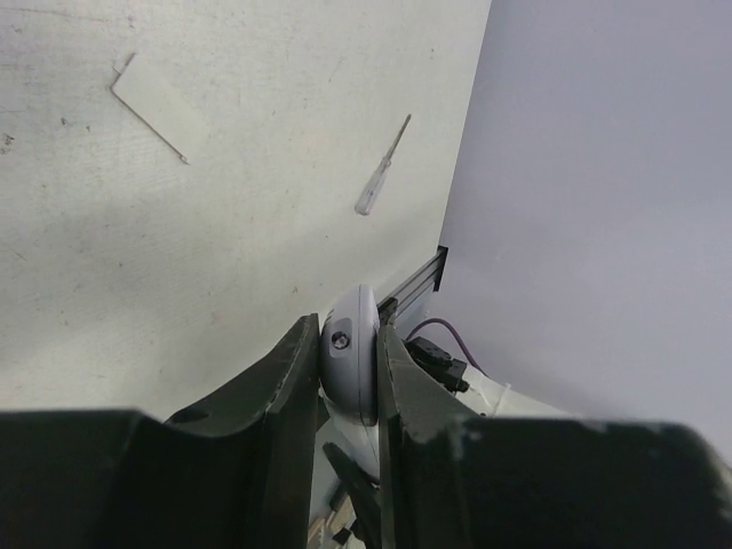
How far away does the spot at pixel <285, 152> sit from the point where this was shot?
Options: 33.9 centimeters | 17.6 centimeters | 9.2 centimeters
33.9 centimeters
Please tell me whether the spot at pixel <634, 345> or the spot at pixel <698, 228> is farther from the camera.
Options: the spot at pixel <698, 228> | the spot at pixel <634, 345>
the spot at pixel <634, 345>
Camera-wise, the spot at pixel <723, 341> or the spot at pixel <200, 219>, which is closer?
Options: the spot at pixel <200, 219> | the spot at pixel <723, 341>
the spot at pixel <200, 219>
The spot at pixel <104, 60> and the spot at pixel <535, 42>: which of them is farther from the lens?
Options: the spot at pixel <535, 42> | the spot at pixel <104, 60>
the spot at pixel <535, 42>
